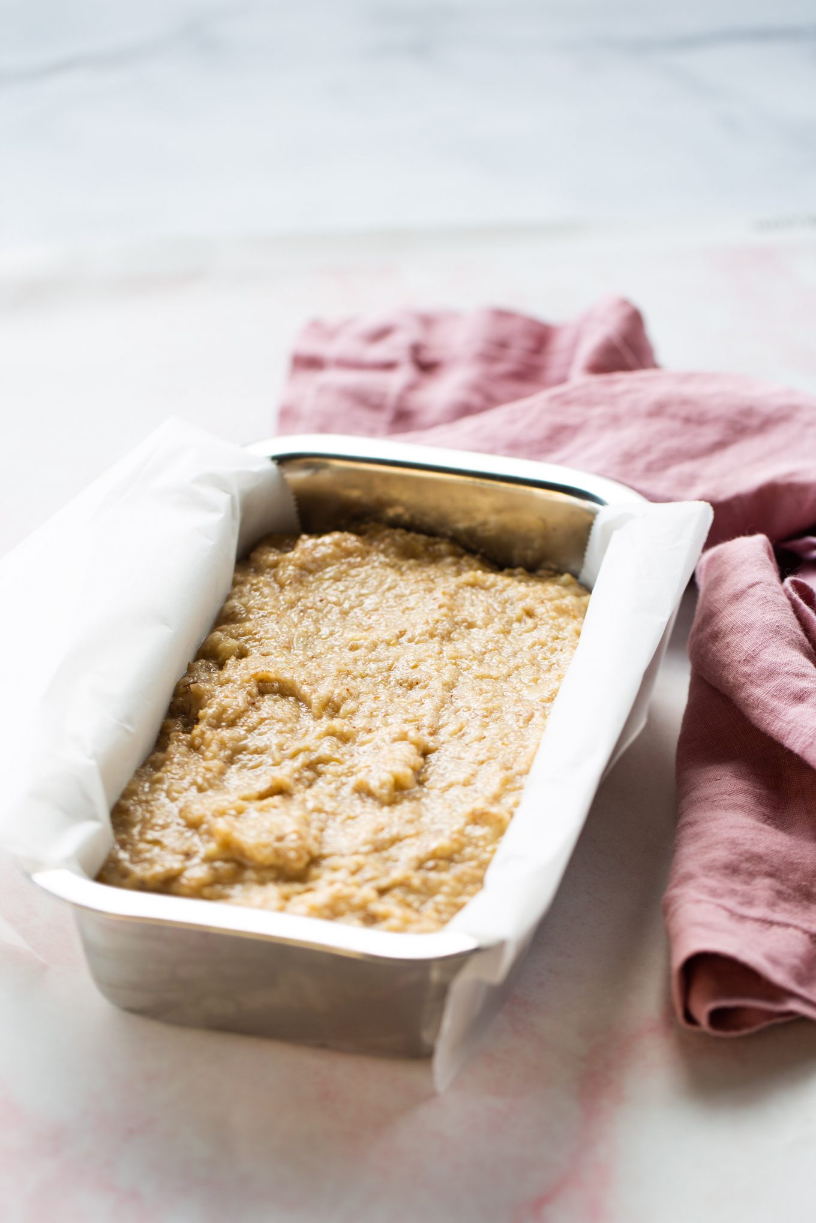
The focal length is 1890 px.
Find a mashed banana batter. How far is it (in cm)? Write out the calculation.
Position in the image: (353, 731)
Edges: (117, 885), (566, 574)
Apparent size = sqrt((566 - 117)**2 + (885 - 574)**2) = 546 px
Actual size ~ 16.5 cm
Depth = focal length * actual size / apparent size = 1890 * 16.5 / 546 = 57.1 cm
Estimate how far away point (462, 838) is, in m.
0.531
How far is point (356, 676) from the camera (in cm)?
59.6
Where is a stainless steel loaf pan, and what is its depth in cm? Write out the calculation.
Position in the image: (307, 949)
Edges: (229, 1027), (479, 455)
Apparent size = sqrt((479 - 229)**2 + (1027 - 455)**2) = 624 px
Actual size ~ 17.0 cm
Depth = focal length * actual size / apparent size = 1890 * 17.0 / 624 = 51.5 cm
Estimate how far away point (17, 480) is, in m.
0.754
